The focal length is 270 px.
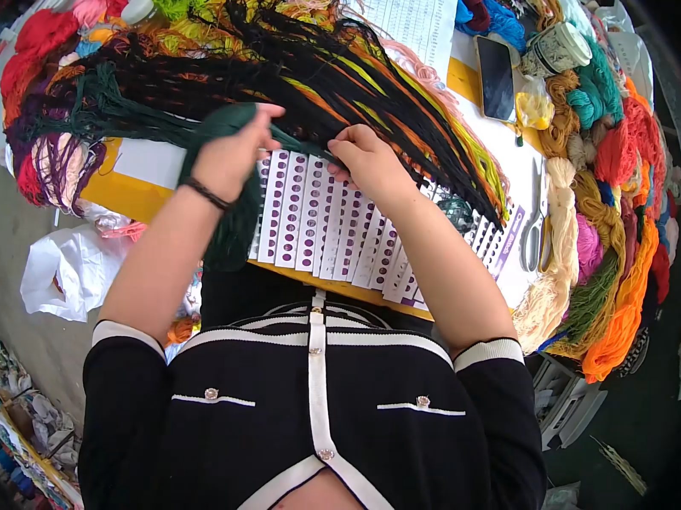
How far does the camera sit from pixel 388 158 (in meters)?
0.283

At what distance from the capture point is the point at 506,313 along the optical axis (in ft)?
0.875

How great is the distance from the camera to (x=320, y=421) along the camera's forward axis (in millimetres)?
188

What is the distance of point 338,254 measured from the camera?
1.211 feet

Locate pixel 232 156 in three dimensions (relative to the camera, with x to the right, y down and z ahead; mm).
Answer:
(-114, -107, 253)

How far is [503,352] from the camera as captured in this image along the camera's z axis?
9.51 inches

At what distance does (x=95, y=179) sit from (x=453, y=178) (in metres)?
0.610

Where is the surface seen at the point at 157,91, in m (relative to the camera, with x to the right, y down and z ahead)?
(-0.296, -0.278, 0.296)

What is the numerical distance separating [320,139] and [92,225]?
0.940 meters

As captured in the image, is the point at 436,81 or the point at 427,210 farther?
the point at 436,81

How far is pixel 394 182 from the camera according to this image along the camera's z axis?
0.275 metres

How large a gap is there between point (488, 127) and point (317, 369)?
1.518ft

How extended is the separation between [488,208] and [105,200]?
2.132 ft

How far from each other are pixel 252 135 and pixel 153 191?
0.686 feet

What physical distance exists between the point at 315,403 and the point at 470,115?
1.556 feet

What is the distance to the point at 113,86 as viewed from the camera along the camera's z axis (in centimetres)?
25.3

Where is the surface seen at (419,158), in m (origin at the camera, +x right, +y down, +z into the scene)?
(0.116, -0.139, 0.352)

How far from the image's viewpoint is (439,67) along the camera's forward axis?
34.3cm

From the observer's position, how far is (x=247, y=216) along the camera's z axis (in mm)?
324

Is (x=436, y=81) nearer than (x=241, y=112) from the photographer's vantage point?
No
